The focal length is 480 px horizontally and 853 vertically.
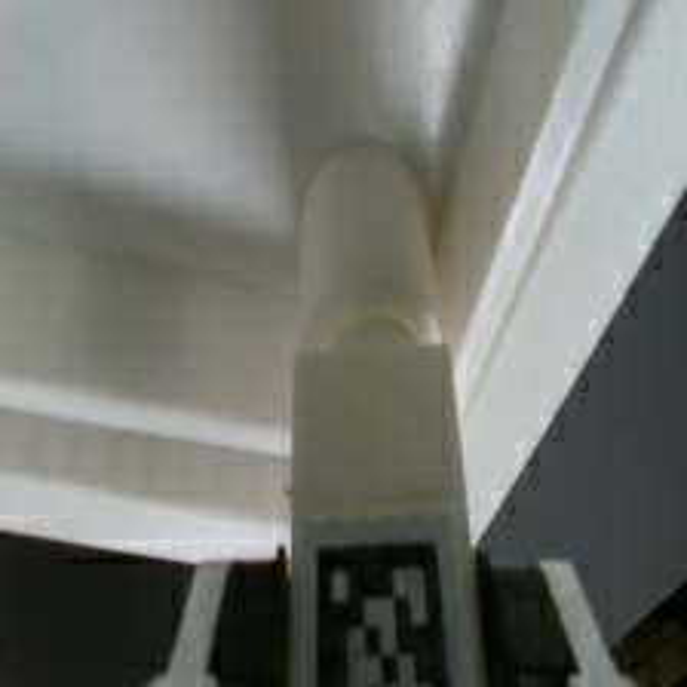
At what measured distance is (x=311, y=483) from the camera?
0.245 feet

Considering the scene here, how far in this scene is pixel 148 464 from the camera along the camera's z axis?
13.6 centimetres

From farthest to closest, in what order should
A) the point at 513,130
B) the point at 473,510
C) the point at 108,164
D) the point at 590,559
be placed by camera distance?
the point at 590,559
the point at 473,510
the point at 108,164
the point at 513,130

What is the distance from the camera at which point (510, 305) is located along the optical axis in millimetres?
100

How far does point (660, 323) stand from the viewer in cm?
15.0

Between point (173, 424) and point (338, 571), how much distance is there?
2.44 inches

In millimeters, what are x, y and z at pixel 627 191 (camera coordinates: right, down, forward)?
(49, -15, 86)

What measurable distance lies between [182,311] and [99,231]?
23mm

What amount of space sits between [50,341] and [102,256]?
1.9cm

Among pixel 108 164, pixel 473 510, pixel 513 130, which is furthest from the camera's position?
pixel 473 510

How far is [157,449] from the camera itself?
138 mm

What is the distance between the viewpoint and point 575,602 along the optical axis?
74 millimetres

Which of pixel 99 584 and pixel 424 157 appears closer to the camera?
pixel 424 157

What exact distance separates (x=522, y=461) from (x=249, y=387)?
0.07 metres

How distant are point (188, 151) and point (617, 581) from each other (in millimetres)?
226

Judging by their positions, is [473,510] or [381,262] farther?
[473,510]

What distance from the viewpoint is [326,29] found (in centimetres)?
10.0

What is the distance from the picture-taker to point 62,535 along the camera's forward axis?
0.464 ft

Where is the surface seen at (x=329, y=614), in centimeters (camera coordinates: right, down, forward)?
(-0.3, 2.2, 6.9)

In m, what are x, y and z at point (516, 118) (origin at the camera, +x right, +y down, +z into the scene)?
(0.031, -0.023, 0.090)

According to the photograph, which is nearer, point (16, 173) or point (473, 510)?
point (16, 173)

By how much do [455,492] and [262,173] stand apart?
67mm

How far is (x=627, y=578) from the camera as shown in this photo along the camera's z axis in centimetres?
23.3
